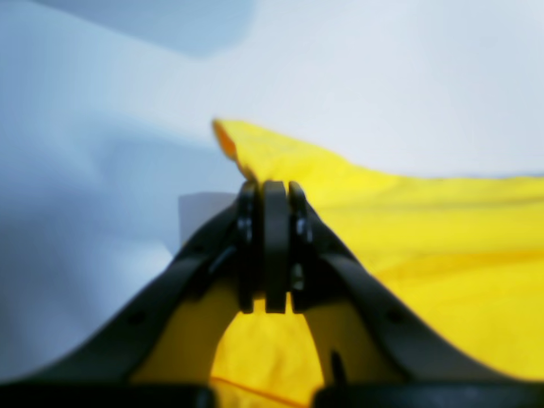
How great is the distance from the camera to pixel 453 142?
0.235 metres

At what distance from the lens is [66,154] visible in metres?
0.214

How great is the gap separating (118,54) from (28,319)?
196mm

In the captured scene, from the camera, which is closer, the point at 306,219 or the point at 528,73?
the point at 306,219

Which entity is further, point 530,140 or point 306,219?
point 530,140

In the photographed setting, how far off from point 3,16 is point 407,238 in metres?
0.341

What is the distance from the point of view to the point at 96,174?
8.34 inches

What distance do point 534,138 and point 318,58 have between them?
0.181 m

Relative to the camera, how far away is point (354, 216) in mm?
189

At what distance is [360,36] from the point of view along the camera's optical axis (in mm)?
249

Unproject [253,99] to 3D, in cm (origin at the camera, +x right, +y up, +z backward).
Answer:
(-1.4, 7.8, -23.1)

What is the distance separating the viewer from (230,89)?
23.1 cm

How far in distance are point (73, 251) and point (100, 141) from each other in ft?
0.255

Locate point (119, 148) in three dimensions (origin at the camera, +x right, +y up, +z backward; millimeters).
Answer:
(-108, 39, -217)

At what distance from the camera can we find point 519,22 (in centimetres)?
26.7

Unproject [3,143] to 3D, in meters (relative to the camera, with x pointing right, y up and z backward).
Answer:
(-0.190, 0.043, -0.214)

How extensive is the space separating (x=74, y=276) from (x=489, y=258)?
26.4cm

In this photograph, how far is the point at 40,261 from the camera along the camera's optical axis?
19.8cm

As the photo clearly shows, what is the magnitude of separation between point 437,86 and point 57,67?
0.957 feet

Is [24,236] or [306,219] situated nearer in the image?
[306,219]

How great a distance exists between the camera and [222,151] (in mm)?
219
